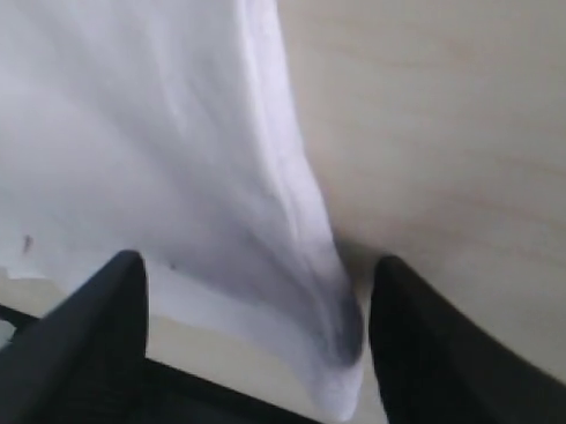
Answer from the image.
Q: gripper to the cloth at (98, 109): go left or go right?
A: Looks like left.
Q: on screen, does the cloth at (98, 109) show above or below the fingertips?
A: The cloth at (98, 109) appears above the fingertips in the 2D image.
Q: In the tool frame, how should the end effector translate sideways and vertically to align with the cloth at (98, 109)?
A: It's 3.9 centimetres left and 3.2 centimetres up in the gripper's frame.
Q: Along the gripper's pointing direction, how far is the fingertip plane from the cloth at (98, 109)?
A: Around 2.7 centimetres to go.
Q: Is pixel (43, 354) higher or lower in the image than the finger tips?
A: In the image, pixel (43, 354) appears lower than the finger tips.
